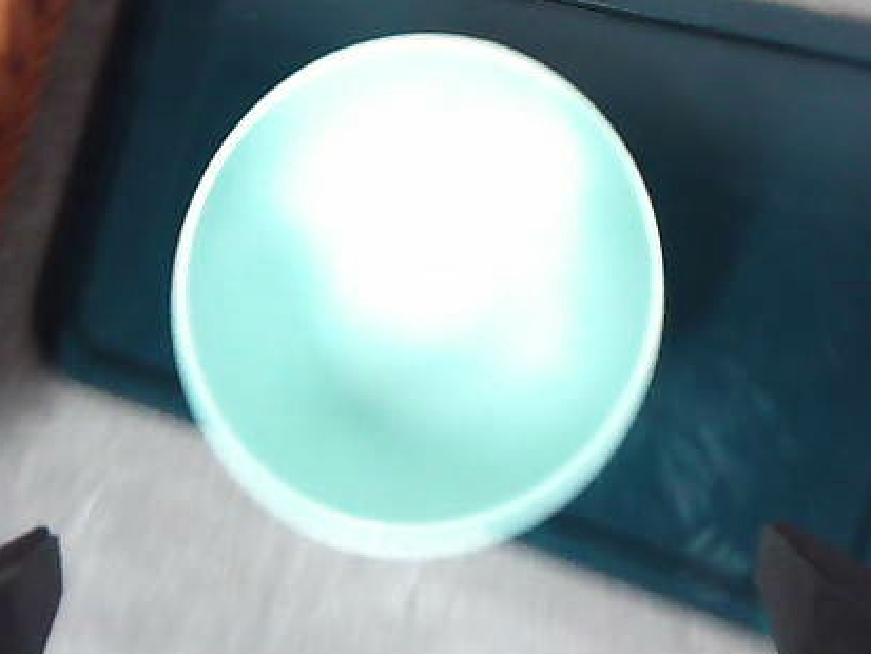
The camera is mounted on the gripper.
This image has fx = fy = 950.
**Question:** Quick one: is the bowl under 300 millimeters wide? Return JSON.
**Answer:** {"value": true}

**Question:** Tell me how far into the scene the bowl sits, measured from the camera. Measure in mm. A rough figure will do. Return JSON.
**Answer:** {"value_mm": 276}

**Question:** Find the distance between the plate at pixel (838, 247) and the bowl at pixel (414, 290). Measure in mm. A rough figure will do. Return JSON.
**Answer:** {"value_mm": 115}

